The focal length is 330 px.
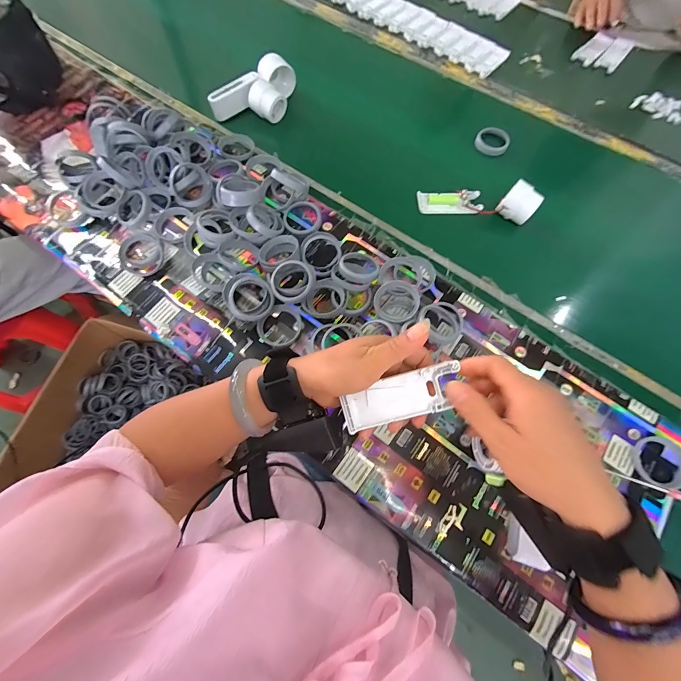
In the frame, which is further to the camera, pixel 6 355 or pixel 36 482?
pixel 6 355

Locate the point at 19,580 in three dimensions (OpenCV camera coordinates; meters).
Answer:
(-0.167, 0.125, 0.173)

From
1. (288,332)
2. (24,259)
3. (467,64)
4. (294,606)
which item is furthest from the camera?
(24,259)

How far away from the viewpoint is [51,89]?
0.621 metres

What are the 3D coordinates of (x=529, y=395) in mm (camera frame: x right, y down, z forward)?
(138, 40, 242)

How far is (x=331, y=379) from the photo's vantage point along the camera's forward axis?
26.9 cm

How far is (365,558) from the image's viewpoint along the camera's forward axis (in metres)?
0.373

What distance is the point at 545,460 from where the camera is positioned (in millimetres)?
222

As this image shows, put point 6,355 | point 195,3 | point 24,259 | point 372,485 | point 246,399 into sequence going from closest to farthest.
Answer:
point 246,399, point 372,485, point 24,259, point 195,3, point 6,355

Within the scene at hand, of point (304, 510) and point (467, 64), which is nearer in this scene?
point (304, 510)

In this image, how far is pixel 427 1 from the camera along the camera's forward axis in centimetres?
76.7

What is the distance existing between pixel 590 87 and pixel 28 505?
106.8 centimetres

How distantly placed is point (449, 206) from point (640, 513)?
19.33 inches

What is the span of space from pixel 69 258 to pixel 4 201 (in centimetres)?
17.9

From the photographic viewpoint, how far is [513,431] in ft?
0.773

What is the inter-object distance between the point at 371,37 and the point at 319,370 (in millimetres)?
826

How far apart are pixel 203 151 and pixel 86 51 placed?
1.317 feet

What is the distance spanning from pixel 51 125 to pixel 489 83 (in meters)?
0.848

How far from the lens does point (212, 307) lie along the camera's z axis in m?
0.477

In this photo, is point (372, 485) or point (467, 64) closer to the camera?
point (372, 485)

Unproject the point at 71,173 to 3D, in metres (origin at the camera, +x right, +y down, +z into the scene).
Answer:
(-0.439, -0.272, 0.542)

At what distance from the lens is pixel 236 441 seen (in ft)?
1.057

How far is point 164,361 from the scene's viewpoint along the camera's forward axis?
3.398ft
